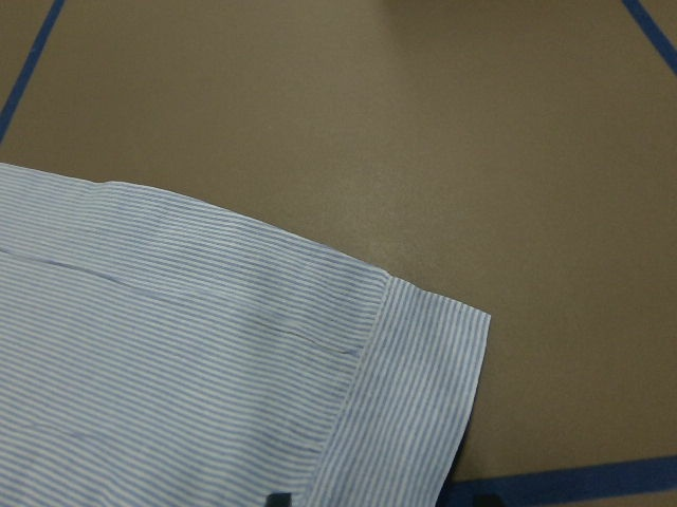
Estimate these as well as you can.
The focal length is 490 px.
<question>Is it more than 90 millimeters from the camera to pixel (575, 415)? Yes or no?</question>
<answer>Yes</answer>
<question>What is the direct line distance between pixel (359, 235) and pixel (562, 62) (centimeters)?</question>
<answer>About 16.3 centimeters</answer>
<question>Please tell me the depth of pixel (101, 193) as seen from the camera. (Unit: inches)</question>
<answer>About 10.3 inches</answer>
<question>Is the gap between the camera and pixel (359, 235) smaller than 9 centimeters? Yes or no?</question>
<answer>No</answer>
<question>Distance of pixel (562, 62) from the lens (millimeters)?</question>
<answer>About 279 millimeters</answer>
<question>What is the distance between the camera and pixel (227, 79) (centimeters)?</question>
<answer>About 30.5 centimeters</answer>
